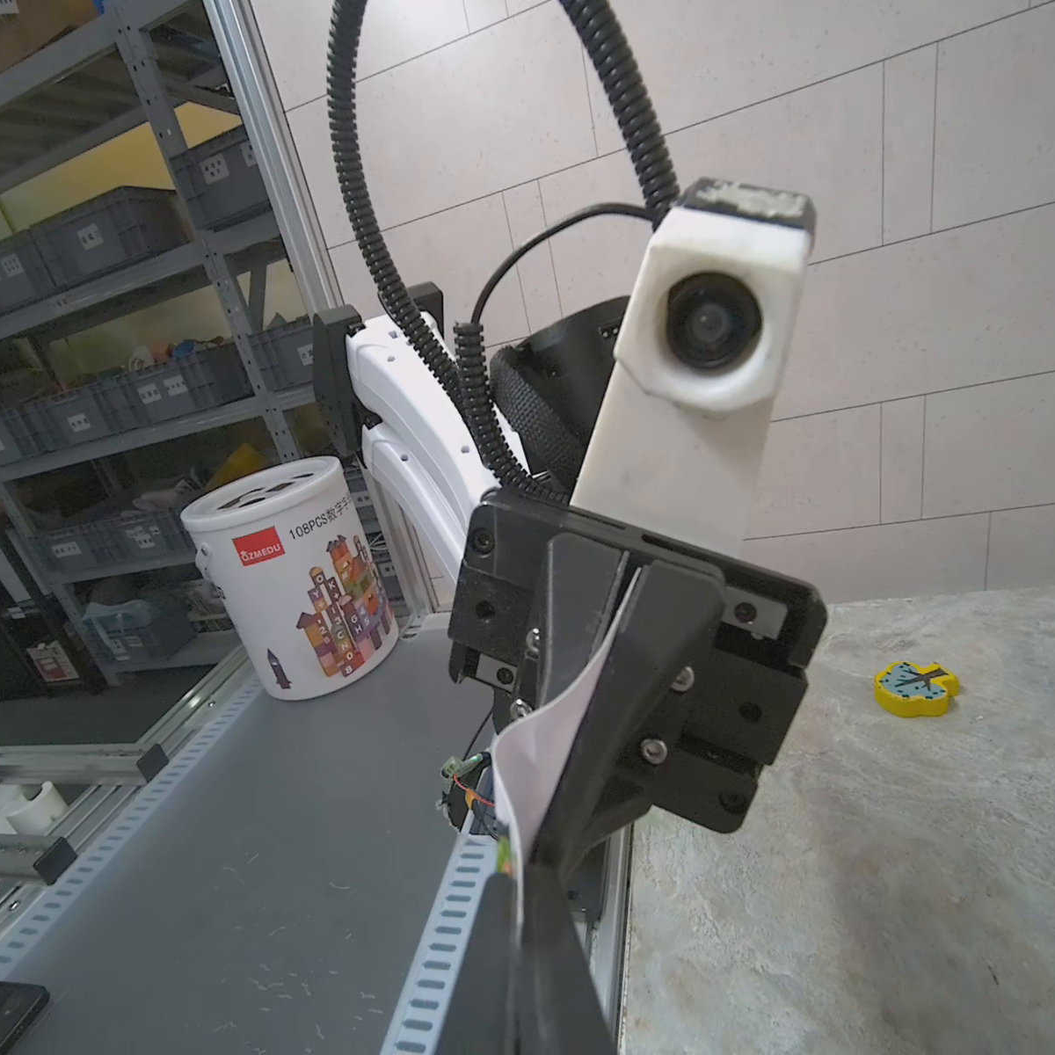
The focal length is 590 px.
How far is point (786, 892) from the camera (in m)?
0.367
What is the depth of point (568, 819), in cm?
11.5
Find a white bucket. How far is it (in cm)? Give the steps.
Pixel: (279, 536)
Edge pixels: (226, 606), (369, 554)
Span in the image = √((369 - 226)² + (606 - 554)²) = 152 px
True span ≈ 16.4 cm
Distance = focal length × true span / span in the image = 590 × 16.4 / 152 = 63.7 cm
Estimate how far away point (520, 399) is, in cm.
24.4
